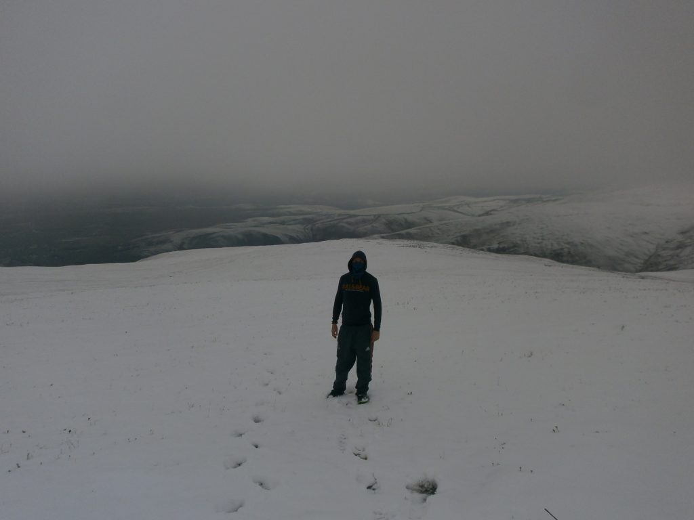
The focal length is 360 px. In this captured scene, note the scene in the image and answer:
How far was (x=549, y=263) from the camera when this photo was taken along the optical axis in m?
56.2

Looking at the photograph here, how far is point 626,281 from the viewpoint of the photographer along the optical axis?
3128 centimetres

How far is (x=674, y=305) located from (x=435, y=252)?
3391 cm

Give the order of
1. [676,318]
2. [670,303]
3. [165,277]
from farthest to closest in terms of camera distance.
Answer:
[165,277] → [670,303] → [676,318]

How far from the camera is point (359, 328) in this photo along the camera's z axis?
8.73 metres

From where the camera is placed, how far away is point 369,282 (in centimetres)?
862

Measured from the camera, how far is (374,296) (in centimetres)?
852

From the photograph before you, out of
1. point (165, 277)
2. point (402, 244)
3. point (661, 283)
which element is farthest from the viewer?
point (402, 244)

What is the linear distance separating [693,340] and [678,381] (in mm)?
4733

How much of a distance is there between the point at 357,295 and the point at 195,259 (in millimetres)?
57949

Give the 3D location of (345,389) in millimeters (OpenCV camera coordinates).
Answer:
(-45, 3413, 9469)

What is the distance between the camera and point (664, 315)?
16.4 m

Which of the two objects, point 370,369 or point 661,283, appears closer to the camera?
point 370,369

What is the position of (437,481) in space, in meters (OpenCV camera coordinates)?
(1.53, 3.76, 6.09)

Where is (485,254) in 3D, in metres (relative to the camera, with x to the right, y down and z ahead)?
(23.58, -0.86, 61.25)

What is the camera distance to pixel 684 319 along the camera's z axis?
1555 centimetres

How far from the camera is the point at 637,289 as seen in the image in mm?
24656

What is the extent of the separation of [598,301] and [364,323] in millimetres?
17264

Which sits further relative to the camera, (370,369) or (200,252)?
(200,252)

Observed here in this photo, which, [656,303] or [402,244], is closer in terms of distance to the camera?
[656,303]

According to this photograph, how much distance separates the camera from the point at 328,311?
63.2ft

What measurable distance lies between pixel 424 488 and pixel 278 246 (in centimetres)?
6177

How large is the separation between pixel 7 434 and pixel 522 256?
6777cm
